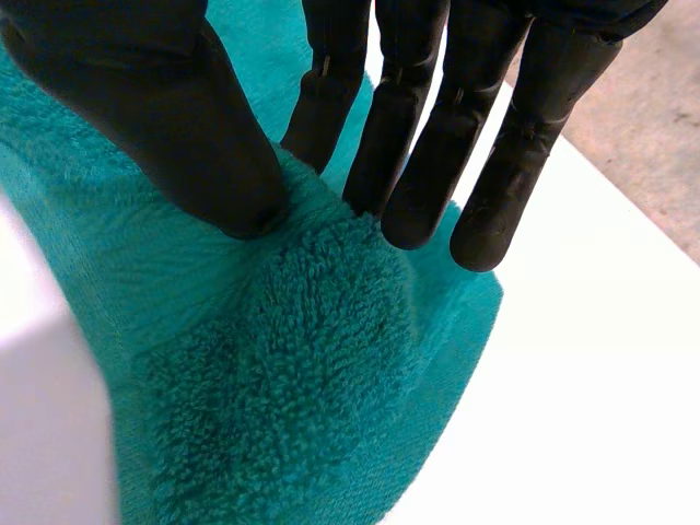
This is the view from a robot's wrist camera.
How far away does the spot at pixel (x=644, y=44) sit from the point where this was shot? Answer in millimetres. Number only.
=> 521
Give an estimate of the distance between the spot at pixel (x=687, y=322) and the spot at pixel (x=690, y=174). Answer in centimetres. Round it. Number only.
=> 27
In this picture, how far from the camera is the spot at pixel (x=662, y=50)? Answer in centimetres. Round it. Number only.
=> 51
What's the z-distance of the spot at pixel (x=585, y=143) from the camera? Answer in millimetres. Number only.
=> 591
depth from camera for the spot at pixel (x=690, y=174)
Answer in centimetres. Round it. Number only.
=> 54
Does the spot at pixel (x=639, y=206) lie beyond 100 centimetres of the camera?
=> no
